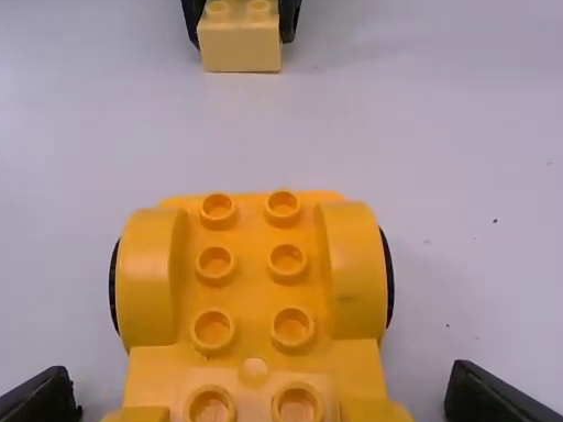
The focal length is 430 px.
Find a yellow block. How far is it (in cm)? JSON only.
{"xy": [238, 26], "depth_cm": 16.7}
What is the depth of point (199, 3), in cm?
17.7
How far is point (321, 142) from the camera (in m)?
0.156
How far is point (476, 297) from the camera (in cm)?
11.7
